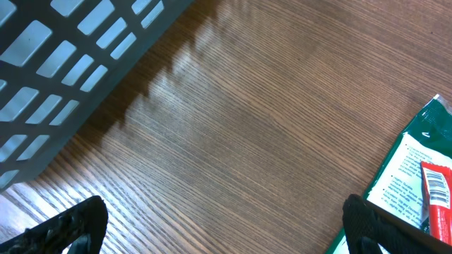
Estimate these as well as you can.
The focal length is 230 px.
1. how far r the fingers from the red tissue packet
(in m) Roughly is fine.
0.21m
